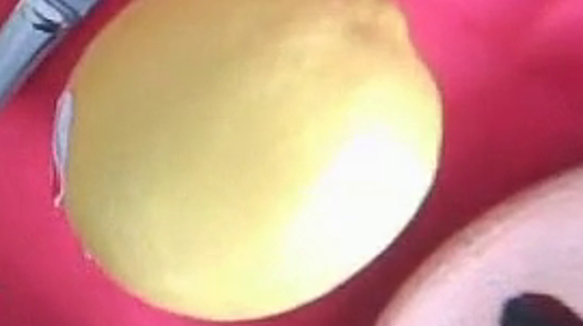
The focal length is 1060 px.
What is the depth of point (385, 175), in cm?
15.6
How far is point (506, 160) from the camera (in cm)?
19.9
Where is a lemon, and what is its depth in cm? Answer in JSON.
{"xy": [249, 121], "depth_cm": 15.1}
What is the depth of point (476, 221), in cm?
19.1
